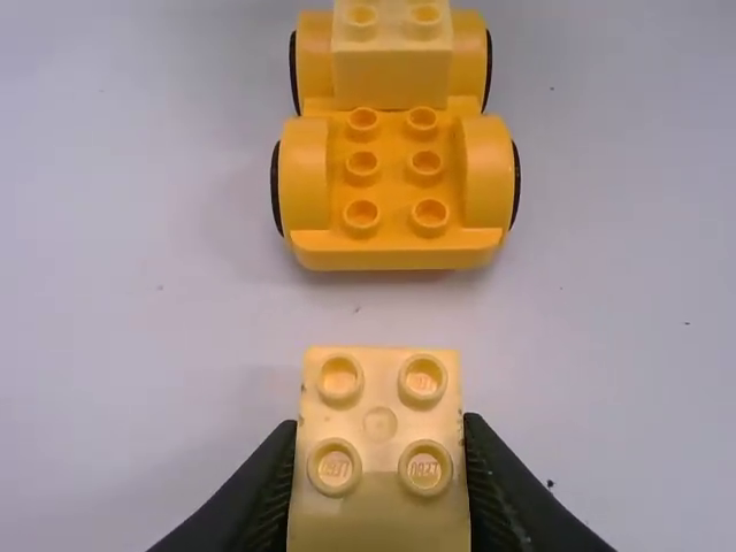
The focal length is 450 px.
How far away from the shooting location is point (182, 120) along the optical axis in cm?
15.5

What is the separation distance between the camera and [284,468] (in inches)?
2.96

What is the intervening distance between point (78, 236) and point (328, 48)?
0.091 metres

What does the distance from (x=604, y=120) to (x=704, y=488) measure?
0.116 meters

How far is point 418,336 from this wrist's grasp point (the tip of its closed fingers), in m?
0.030

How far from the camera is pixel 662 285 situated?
0.122 meters

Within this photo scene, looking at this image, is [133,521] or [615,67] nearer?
[133,521]

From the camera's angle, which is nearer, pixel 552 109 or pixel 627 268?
pixel 627 268

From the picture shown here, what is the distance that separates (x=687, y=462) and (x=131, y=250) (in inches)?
5.98

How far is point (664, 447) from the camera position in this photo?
0.101 m

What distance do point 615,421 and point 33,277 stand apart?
157 millimetres

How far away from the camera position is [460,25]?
12.5 centimetres

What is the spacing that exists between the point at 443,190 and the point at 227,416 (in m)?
0.075

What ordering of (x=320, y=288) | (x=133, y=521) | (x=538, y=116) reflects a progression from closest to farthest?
(x=133, y=521) < (x=320, y=288) < (x=538, y=116)

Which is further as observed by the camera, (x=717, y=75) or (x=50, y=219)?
(x=717, y=75)

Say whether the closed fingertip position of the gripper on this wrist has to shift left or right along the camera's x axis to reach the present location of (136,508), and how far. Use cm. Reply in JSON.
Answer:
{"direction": "left", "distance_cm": 5.3}

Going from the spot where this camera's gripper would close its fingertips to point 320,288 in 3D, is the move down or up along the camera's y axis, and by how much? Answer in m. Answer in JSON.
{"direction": "up", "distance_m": 0.032}

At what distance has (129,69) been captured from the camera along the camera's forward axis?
169 mm

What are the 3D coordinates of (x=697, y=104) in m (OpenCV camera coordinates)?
(0.114, -0.063, 0.159)

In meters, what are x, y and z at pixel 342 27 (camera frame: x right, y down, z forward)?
(-0.009, -0.065, 0.115)

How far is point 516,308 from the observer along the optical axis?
4.68 inches

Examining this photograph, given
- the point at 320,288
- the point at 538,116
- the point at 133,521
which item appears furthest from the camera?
the point at 538,116

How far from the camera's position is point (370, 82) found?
11.9 centimetres

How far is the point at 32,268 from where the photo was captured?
0.126 meters

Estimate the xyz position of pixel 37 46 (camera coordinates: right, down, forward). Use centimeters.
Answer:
(-13.5, -9.3, 17.7)

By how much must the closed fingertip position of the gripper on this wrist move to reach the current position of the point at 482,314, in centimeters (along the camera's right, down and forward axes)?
(2.7, -2.5, 2.3)
